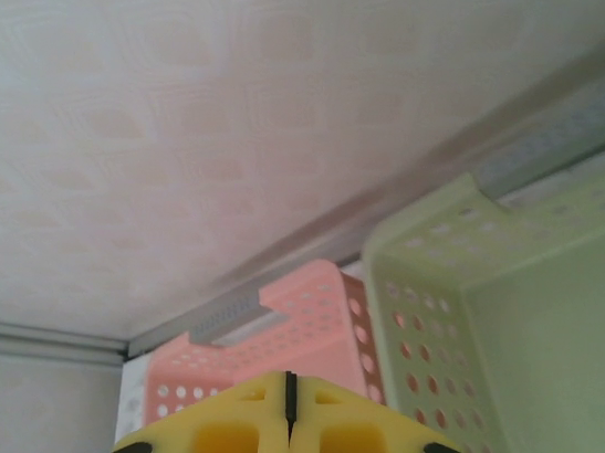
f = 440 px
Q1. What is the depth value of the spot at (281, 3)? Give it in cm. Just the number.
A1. 17.5

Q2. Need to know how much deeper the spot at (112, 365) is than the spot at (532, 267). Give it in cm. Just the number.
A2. 36.8

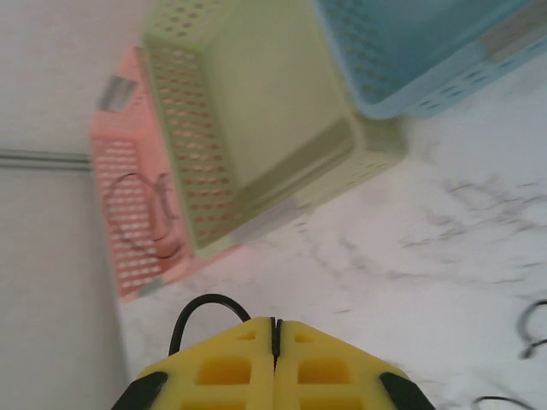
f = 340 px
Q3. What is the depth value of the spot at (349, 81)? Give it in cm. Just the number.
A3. 19.8

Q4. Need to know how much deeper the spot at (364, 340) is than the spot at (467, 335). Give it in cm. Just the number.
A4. 5.9

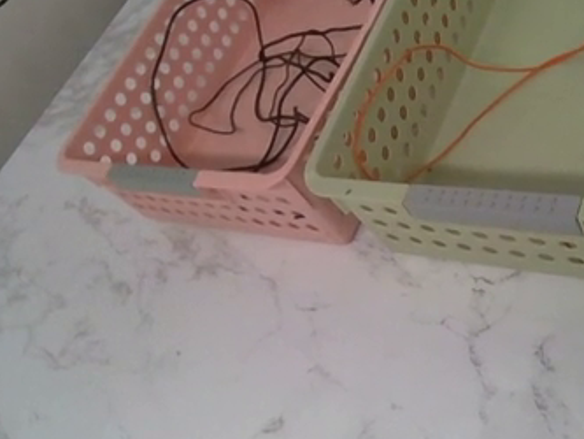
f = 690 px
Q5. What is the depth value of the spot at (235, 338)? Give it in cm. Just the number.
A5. 43.1

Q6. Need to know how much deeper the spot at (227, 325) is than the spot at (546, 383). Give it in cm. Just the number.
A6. 13.4

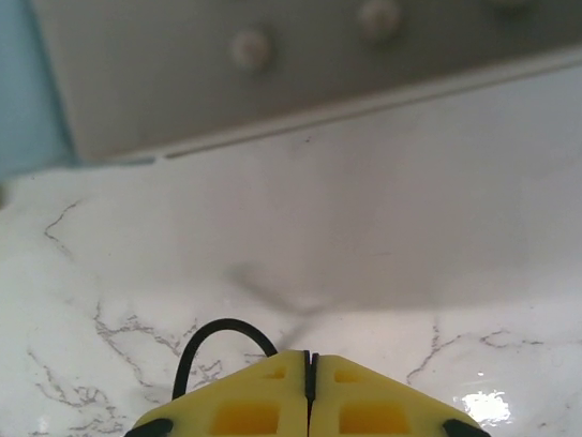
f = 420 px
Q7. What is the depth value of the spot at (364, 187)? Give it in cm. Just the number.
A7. 10.5

